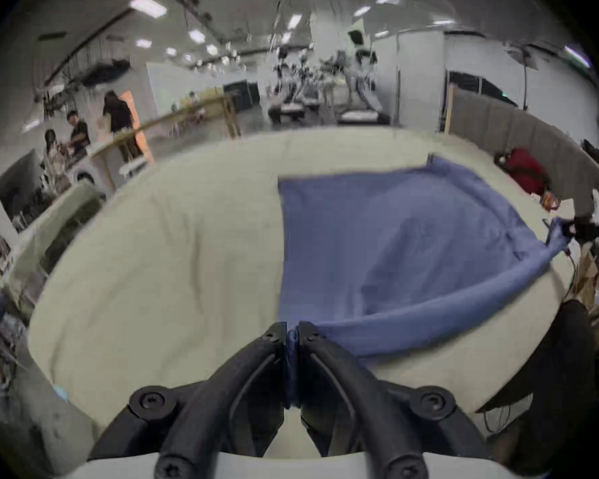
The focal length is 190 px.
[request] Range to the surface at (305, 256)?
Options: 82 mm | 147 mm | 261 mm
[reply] 261 mm
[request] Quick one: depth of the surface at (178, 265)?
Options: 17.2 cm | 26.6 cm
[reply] 26.6 cm
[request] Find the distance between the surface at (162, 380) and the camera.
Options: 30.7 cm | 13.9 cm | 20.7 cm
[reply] 13.9 cm
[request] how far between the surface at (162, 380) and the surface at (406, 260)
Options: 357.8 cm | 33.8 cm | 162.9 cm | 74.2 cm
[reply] 33.8 cm
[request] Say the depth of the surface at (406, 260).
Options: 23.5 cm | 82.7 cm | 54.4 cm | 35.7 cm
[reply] 23.5 cm
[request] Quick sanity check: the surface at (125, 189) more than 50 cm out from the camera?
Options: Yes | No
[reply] Yes
